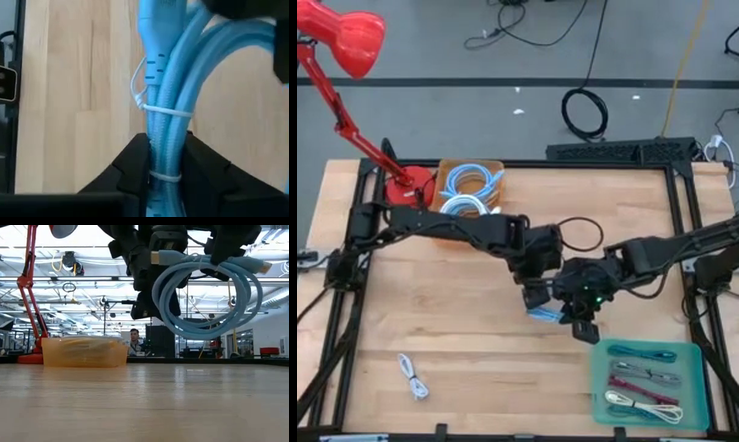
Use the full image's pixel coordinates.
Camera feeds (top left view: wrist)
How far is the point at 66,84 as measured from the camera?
27.7cm

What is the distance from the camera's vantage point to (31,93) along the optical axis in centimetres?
28.8

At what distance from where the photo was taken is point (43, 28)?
0.957ft

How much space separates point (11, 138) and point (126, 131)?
144 mm

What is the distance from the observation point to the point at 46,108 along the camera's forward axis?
280mm

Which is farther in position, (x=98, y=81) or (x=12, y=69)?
(x=12, y=69)

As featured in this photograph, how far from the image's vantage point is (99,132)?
261 mm

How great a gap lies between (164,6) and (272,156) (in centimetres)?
18.1

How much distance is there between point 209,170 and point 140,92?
0.18 m

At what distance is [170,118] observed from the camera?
91mm

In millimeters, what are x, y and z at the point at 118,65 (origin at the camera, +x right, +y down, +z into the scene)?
(-28, -45, 262)

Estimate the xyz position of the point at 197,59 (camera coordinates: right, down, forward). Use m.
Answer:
(0.019, -0.018, 0.093)

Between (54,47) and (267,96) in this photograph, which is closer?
(267,96)

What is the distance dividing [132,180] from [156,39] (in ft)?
0.17

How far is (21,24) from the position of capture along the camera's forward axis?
30.1 cm

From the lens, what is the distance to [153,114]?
9.2 cm

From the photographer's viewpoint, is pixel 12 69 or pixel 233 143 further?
pixel 12 69

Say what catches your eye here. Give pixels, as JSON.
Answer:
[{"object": "bundled strands", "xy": [163, 148]}]
